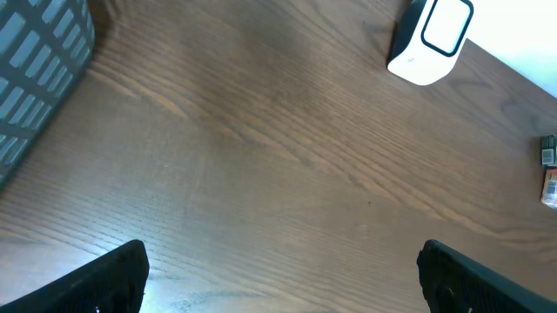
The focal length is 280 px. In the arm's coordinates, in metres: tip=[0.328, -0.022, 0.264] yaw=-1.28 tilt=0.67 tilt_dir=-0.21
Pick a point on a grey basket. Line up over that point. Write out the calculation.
Grey basket: pixel (35, 78)
Going straight down, the gripper lands at: (199, 207)
Error right in the image ~ -0.138 m
Error up in the image ~ 0.105 m
Image right, in the arm's axes = (cos(yaw), sin(yaw)) = (cos(-1.28), sin(-1.28)) = (0.287, -0.958)
Image up, in the arm's axes = (-sin(yaw), cos(yaw)) = (0.958, 0.287)
Move = error right * image right + error up * image up = -0.138 * (0.287, -0.958) + 0.105 * (0.958, 0.287) = (0.061, 0.162) m
New position = tip + move = (0.328, -0.022) + (0.061, 0.162) = (0.389, 0.140) m
Length of the move = sqrt(0.061**2 + 0.162**2) = 0.173 m
Lined up already (within 0.02 m)? 0.173 >= 0.02, so no
